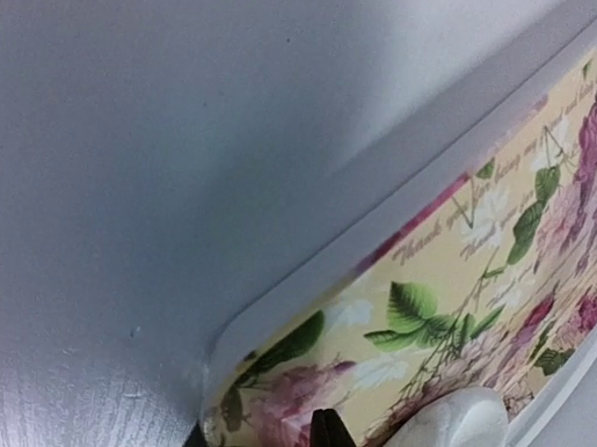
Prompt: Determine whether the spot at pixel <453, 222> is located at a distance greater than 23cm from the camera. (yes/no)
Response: no

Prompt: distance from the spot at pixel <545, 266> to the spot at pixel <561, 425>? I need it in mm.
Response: ~519mm

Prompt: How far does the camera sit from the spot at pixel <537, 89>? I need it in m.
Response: The camera is 0.091m from the spot at pixel <537, 89>.

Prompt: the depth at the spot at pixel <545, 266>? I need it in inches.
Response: 5.6in from the camera.

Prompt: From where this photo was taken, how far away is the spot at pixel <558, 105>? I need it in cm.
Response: The spot at pixel <558, 105> sits about 9.9cm away.

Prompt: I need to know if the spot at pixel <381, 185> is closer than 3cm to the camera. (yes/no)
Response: no

